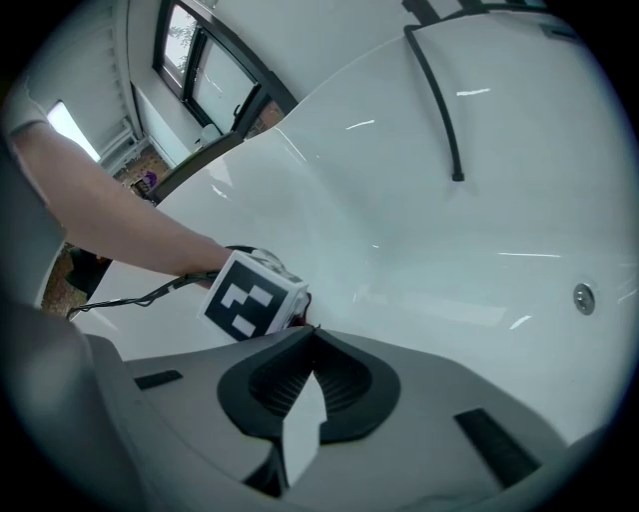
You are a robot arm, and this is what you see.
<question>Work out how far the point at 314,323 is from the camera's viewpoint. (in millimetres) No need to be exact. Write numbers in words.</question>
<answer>Three hundred eight millimetres</answer>
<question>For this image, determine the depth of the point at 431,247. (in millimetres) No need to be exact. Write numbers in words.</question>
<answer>Two hundred ninety-five millimetres</answer>
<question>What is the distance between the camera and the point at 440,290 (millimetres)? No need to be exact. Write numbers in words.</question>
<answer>Two hundred fifty-three millimetres</answer>
